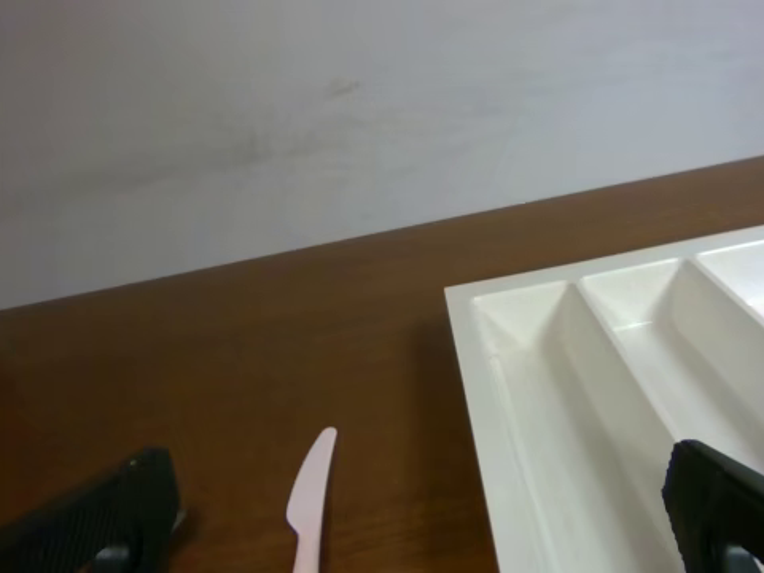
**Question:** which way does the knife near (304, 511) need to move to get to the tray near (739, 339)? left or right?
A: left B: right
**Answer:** B

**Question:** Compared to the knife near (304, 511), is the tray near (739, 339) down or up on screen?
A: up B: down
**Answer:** A

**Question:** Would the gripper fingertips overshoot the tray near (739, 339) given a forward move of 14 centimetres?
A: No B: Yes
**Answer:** A

